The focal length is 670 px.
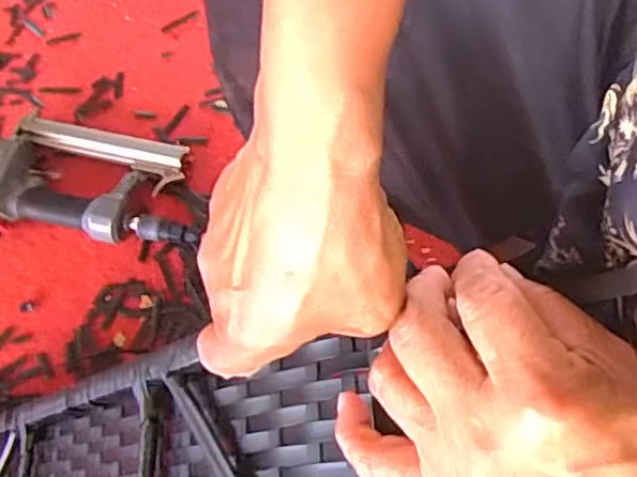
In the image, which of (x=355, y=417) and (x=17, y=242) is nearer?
(x=355, y=417)

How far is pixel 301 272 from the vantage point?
0.21 metres

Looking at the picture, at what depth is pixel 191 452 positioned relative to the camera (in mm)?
383

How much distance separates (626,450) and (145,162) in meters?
0.72

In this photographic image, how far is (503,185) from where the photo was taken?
1.100 ft

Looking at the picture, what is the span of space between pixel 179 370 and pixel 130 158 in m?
0.49

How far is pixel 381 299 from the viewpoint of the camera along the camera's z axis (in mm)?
218

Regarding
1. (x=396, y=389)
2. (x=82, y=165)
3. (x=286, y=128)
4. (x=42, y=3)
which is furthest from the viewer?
(x=42, y=3)

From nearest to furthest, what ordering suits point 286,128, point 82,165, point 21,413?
point 286,128, point 21,413, point 82,165

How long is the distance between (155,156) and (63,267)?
0.17m

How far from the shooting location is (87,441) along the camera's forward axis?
493mm

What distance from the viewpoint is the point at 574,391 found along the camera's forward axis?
0.19 m

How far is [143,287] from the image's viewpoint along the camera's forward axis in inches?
31.00

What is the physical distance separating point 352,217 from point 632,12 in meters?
0.22

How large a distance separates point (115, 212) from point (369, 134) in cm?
64.1

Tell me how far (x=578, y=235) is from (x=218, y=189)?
0.458 ft

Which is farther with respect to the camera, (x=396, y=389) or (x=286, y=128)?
(x=396, y=389)

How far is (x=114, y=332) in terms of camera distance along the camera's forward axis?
0.77m

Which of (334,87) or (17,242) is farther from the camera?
(17,242)

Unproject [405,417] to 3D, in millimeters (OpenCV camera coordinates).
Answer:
(29, 60, 227)

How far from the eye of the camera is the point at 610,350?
21.3 centimetres

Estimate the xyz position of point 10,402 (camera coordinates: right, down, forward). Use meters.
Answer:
(-0.331, 0.176, 0.738)

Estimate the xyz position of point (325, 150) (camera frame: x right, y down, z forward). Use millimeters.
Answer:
(2, -25, 187)
